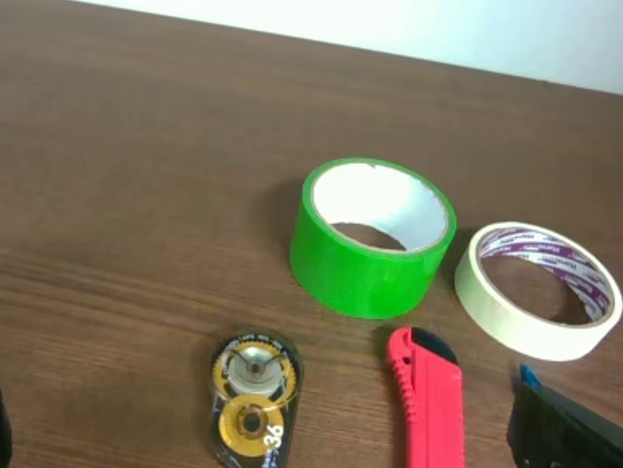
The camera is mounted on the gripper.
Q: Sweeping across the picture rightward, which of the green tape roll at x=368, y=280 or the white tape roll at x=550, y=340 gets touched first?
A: the green tape roll
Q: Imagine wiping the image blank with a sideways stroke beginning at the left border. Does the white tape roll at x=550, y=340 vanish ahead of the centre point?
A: no
